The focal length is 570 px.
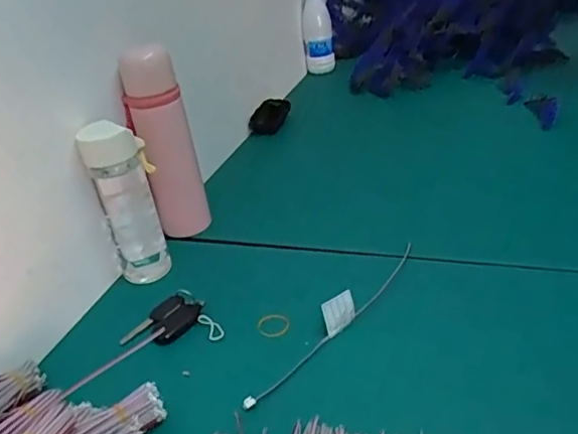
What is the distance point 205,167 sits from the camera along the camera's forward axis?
1.095 metres

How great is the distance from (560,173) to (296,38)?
22.49 inches

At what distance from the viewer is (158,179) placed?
72.1 cm

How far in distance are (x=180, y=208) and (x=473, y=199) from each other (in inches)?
22.56

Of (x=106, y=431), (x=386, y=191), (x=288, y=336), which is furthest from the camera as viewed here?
(x=386, y=191)

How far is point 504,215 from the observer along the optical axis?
42.93 inches

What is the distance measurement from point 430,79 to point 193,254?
65.6 cm

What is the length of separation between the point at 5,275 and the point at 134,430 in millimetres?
233

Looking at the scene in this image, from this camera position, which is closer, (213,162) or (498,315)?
(498,315)

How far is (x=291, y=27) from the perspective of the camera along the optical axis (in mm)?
1154

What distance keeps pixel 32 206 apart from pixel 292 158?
0.500 m

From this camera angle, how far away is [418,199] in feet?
3.345

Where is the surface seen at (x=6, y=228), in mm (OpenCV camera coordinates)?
(-288, 11, 573)

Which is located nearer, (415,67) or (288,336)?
(288,336)

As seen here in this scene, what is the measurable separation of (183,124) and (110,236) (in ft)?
0.526

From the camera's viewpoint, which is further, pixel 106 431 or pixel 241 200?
pixel 241 200

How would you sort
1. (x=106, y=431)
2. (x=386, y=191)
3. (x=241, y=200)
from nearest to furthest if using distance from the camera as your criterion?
(x=106, y=431), (x=386, y=191), (x=241, y=200)

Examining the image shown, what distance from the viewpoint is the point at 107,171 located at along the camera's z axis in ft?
2.013

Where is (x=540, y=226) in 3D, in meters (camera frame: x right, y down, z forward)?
(0.487, 0.018, 1.118)

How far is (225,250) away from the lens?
2.305ft

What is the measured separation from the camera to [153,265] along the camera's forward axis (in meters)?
0.683

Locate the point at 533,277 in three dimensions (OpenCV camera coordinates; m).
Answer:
(0.253, 0.063, 0.597)

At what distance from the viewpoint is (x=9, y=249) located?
567 mm
